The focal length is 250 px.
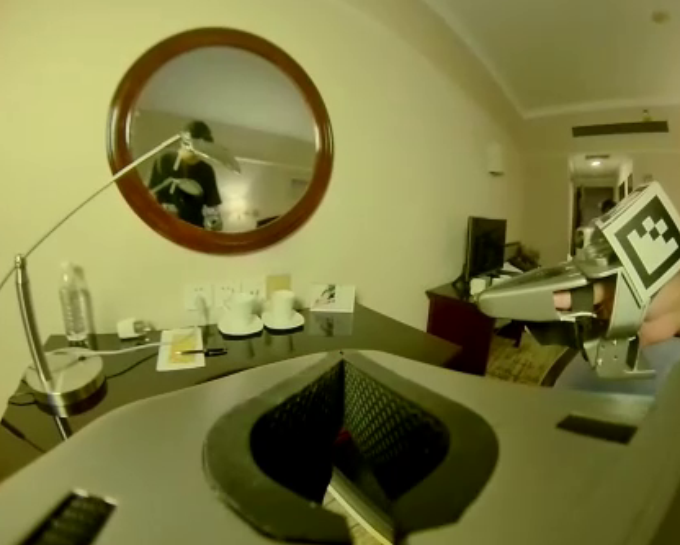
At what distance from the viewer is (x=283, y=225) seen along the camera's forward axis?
2.875 ft

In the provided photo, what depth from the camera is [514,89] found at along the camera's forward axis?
2212 millimetres

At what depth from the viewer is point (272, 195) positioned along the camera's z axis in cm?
83.3

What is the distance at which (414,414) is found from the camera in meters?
0.075

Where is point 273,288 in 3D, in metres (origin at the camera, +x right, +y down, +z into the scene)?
(-0.247, 0.065, 0.918)

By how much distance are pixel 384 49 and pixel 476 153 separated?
48.51 inches

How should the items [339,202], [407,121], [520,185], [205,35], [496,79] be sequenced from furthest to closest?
1. [520,185]
2. [496,79]
3. [407,121]
4. [339,202]
5. [205,35]

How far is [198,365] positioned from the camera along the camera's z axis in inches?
22.30

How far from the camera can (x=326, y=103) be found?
0.882 m

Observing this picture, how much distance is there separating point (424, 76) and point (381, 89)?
486 mm

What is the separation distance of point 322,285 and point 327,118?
687 mm

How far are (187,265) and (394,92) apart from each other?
1295 millimetres

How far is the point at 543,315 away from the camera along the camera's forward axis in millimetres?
188

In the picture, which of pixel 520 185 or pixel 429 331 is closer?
pixel 429 331

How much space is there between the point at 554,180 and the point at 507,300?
3.984m

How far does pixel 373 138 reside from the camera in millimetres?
1072

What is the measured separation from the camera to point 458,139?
1573 mm

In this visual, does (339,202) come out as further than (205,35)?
Yes

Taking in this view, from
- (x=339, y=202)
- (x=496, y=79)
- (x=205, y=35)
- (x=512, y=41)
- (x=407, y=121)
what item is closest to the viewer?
(x=205, y=35)

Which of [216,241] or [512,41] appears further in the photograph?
[512,41]

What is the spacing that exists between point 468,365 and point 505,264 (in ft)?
4.947

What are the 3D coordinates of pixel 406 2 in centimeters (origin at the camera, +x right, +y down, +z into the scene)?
(44.9, -171.4, 100.2)

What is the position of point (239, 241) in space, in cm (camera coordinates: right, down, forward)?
(-33.7, -9.8, 79.2)
